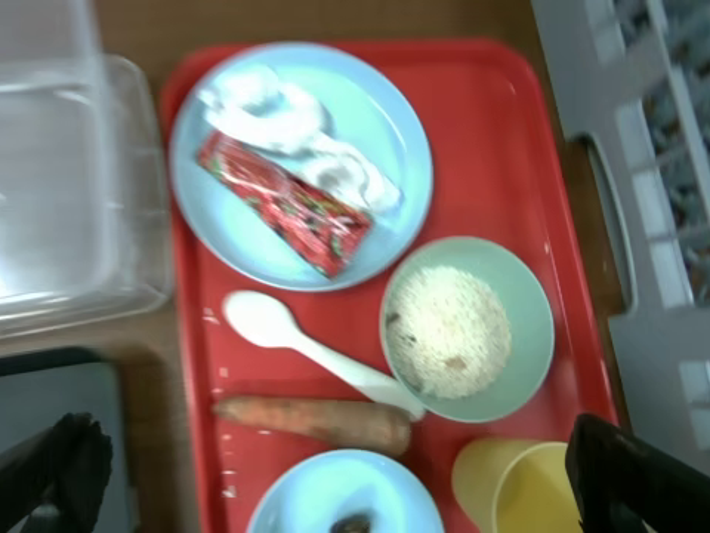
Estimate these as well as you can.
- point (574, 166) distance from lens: 404mm.
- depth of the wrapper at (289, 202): 334mm.
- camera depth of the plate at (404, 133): 365mm.
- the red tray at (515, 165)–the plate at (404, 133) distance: 99mm.
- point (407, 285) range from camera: 345mm.
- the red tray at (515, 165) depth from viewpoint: 394mm.
